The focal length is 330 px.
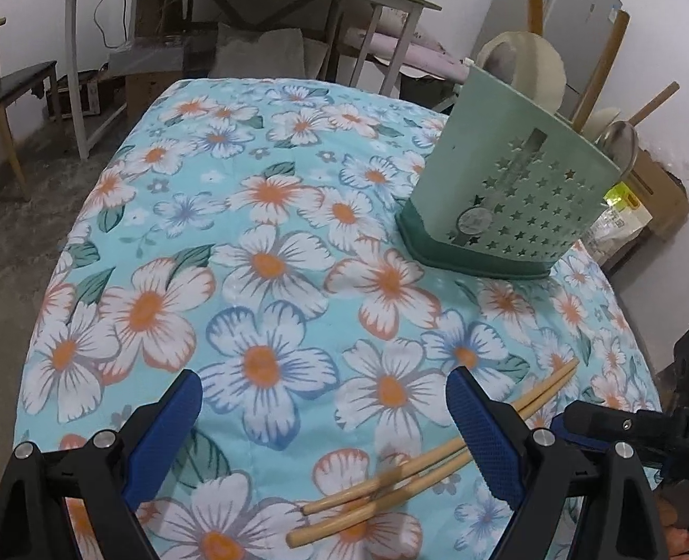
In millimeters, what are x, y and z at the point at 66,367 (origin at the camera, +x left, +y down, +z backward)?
(139, 44, -114)

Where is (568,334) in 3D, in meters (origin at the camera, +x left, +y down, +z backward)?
(-0.204, 0.048, -0.240)

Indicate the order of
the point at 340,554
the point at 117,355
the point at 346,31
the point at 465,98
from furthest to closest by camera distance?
the point at 346,31 > the point at 465,98 > the point at 117,355 > the point at 340,554

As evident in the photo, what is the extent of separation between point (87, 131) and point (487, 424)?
1.685 meters

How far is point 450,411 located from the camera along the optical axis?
0.361 ft

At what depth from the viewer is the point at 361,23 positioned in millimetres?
1405

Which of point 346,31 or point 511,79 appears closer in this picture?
point 511,79

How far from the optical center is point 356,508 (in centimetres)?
11.8

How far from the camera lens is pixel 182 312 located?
0.143 m

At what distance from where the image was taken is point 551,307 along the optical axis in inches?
10.00

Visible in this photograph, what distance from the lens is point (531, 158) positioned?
0.166m

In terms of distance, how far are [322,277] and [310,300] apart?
1.6 cm

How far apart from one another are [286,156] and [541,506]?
0.912 feet

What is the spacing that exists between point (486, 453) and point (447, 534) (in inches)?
3.26

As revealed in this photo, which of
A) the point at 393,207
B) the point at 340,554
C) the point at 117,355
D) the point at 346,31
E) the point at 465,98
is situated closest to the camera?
the point at 340,554

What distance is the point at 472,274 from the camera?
24.6cm

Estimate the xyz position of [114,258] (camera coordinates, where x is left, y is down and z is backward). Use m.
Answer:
(0.139, -0.014, -0.160)

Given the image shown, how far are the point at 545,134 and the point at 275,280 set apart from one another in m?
0.181

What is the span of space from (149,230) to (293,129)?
0.176 meters

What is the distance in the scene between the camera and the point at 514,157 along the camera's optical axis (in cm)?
16.8

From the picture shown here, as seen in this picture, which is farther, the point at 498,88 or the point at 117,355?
the point at 498,88

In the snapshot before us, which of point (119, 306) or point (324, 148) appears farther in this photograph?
point (324, 148)

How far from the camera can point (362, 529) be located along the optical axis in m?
0.112
